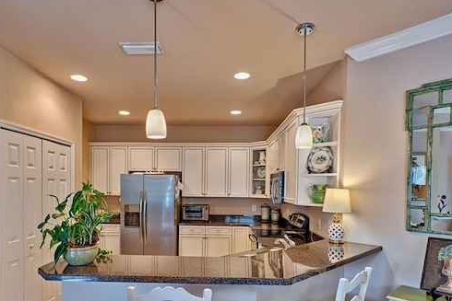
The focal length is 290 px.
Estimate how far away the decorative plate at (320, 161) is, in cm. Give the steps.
Edges: (306, 160), (333, 160)
Real size ≈ 24.8 cm
Size in pixels = 333 − 306 = 27 px
Depth = focal length × real size ÷ size in pixels = 290 × 24.8 ÷ 27 = 266.4 cm
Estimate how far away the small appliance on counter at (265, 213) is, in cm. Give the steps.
Edges: (265, 203), (265, 222)
Real size ≈ 32.5 cm
Size in pixels = 222 − 203 = 19 px
Depth = focal length × real size ÷ size in pixels = 290 × 32.5 ÷ 19 = 496.1 cm
